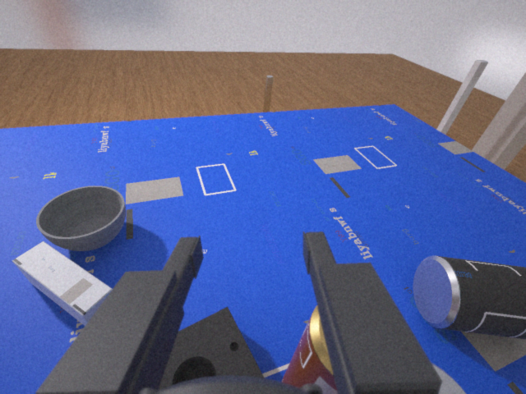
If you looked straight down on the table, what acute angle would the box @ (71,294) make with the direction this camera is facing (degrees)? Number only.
66
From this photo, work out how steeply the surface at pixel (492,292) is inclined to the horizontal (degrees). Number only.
27
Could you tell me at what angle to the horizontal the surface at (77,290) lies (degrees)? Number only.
0
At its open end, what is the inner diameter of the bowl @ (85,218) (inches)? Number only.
3
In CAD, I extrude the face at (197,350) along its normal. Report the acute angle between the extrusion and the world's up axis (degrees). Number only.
0
